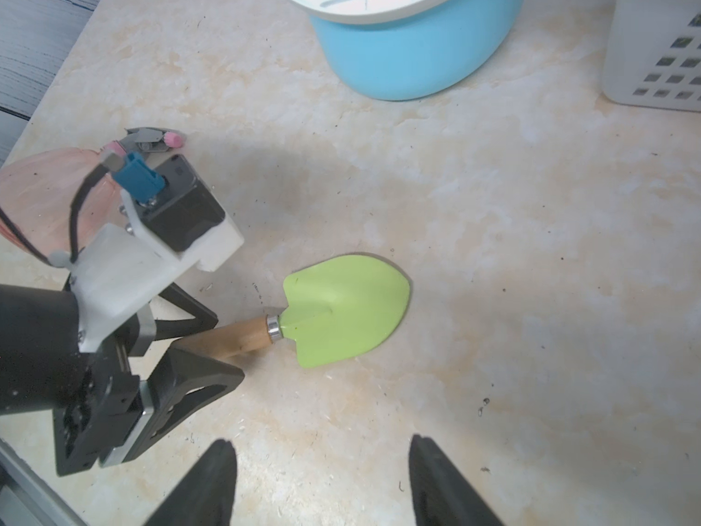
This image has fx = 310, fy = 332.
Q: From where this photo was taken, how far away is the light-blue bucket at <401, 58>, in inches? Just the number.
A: 8.6
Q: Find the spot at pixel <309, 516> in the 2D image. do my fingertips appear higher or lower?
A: higher
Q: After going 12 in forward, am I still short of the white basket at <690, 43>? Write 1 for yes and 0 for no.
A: 0
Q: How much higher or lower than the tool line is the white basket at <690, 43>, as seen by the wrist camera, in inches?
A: 4.4 up
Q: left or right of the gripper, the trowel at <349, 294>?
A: right
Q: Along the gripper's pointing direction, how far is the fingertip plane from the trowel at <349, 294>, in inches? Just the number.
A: 5.5
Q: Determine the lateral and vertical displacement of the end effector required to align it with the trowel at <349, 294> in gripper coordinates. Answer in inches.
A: 0.7 right / 1.4 down
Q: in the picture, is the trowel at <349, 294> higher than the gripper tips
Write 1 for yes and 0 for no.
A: 1
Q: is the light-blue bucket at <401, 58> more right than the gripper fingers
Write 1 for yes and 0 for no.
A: 1
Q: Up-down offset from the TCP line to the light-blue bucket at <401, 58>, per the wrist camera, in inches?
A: 4.5 up
